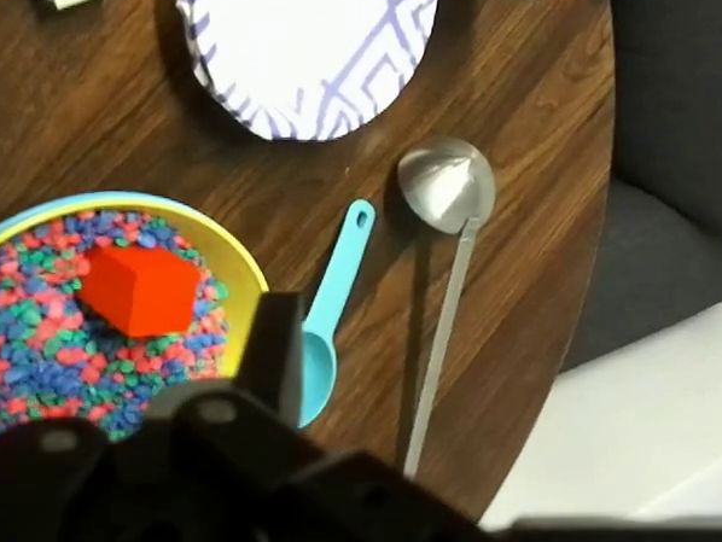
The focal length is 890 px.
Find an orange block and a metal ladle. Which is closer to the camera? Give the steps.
Orange block: pixel (141, 290), depth ≈ 36.5 cm
Metal ladle: pixel (448, 188), depth ≈ 52.6 cm
Comparison: 36.5 < 52.6
Closer to the camera: orange block
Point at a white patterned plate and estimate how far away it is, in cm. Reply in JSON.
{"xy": [304, 6], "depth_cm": 46.9}
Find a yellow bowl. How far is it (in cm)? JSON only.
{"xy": [236, 261], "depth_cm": 41.9}
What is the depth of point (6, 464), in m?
0.10
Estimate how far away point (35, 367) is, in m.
0.39
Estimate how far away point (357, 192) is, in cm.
53.8
